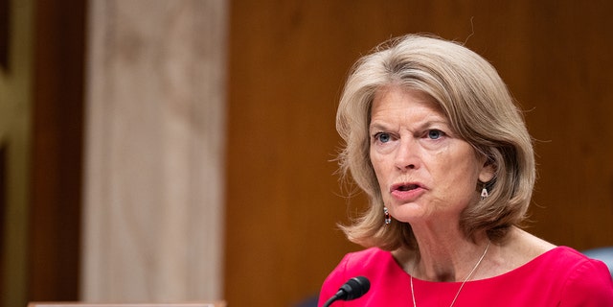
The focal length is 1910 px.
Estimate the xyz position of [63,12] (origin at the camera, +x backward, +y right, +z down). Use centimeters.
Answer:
(-886, -112, -65)

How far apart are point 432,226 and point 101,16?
14.1 feet

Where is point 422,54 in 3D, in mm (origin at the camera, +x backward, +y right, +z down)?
(-4711, 287, -244)

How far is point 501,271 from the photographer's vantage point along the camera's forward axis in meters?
4.77

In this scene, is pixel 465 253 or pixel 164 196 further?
pixel 164 196

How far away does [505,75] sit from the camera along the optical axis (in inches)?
321

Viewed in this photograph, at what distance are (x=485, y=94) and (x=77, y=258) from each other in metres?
4.65

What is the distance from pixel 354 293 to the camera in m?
4.61

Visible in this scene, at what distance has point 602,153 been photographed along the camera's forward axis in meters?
7.99

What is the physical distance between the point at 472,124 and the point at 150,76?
4358 millimetres

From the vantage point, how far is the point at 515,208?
15.6 feet

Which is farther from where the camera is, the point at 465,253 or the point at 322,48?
the point at 322,48

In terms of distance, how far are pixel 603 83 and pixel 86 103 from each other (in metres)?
2.48

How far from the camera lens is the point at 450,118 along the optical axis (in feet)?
15.0

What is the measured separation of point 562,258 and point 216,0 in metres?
4.37

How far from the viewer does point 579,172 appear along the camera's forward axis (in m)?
8.05

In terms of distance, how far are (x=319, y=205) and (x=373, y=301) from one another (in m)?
3.43

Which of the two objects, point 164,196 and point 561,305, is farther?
point 164,196

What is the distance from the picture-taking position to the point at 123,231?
29.2 ft

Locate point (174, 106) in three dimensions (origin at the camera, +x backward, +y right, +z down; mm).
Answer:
(-8789, -605, -213)

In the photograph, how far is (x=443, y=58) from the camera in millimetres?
4645
